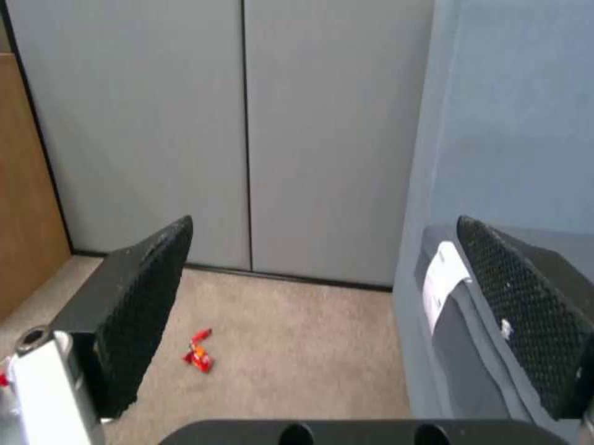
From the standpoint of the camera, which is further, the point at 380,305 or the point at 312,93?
the point at 380,305

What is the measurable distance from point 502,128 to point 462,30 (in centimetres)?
13.6

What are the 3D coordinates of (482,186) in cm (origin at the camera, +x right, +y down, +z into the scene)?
(31.6, -4.6, 51.6)

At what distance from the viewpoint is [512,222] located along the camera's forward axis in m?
0.523

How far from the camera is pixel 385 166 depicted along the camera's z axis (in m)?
0.738

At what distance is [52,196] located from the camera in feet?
2.821

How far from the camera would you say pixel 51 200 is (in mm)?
857

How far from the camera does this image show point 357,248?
2.758ft

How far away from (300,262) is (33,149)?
75.4 centimetres

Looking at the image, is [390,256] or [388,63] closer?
[388,63]

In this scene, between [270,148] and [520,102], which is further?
[270,148]

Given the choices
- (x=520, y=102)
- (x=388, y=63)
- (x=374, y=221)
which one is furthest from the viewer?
(x=374, y=221)

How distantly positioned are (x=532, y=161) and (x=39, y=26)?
1.058 metres

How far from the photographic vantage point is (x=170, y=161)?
0.808m

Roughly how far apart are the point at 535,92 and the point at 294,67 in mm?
446

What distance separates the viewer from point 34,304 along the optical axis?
0.791m

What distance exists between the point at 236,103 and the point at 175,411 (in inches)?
20.66

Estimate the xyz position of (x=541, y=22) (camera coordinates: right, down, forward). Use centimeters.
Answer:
(35.8, -22.2, 44.3)

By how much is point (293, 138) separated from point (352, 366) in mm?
435

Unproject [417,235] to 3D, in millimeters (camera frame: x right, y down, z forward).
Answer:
(240, 20, 609)

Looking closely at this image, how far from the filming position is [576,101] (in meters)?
0.462

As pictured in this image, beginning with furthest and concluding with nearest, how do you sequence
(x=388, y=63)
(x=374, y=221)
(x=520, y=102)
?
1. (x=374, y=221)
2. (x=388, y=63)
3. (x=520, y=102)

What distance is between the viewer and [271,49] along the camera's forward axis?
669mm
